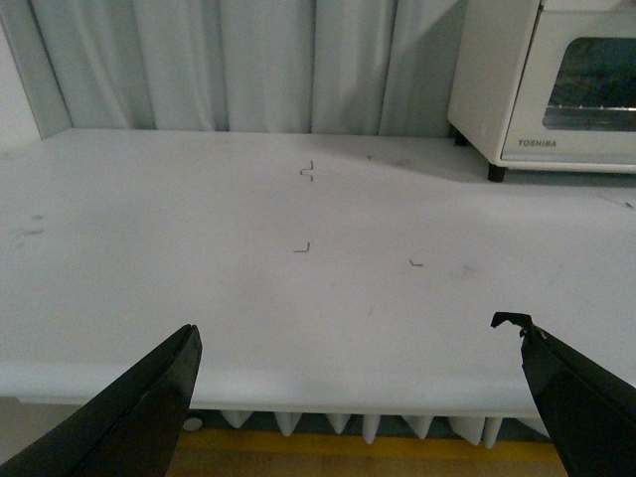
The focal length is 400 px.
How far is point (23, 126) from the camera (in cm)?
59.5
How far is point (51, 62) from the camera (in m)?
0.61
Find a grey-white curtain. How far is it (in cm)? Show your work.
Position in the image: (248, 60)
Edges: (54, 68), (453, 68)
Apparent size = 453 − 54 = 399 px
Physical size ≈ 62.4 cm
Depth = focal length × physical size / apparent size = 400 × 62.4 / 399 = 62.6 cm
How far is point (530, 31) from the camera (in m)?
0.40
